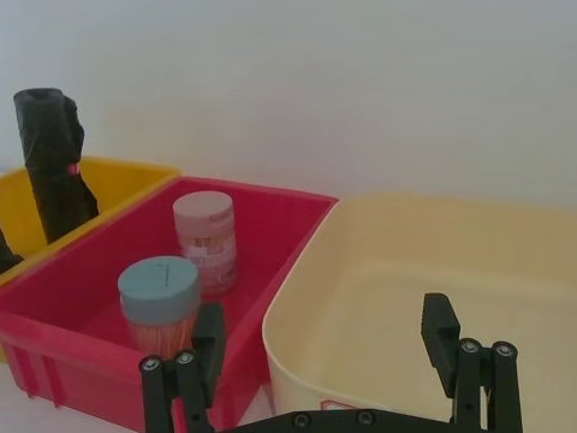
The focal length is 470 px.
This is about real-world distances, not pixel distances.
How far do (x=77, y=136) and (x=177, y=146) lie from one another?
0.469 feet

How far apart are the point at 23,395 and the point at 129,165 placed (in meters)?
0.265

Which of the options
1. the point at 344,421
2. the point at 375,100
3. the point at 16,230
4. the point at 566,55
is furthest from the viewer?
the point at 16,230

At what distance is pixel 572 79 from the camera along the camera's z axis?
39.8 centimetres

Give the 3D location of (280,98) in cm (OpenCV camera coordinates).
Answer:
(-0.8, -12.6, 50.2)

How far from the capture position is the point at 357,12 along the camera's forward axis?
1.426 feet

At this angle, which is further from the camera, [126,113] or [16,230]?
[126,113]

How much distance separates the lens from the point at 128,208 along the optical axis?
426 mm

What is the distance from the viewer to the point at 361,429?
0.361 ft

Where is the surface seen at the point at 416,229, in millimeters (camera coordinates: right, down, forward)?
(119, 12, 434)

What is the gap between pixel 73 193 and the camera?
0.466m

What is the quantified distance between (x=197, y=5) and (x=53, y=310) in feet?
1.079

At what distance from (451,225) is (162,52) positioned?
363 millimetres

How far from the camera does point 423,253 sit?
44.0 centimetres

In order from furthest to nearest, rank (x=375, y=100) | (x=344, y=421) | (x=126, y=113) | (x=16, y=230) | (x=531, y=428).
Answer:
(x=126, y=113), (x=16, y=230), (x=375, y=100), (x=531, y=428), (x=344, y=421)

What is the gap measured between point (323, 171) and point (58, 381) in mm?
326

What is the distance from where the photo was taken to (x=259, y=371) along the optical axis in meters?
0.305

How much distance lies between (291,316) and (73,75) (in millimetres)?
454

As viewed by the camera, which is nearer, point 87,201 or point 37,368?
point 37,368

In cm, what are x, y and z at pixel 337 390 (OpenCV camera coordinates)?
(3.4, 12.2, 33.0)

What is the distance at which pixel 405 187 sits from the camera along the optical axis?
0.494 meters

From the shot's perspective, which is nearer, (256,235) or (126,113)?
(256,235)

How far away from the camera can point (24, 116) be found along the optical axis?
1.378 ft
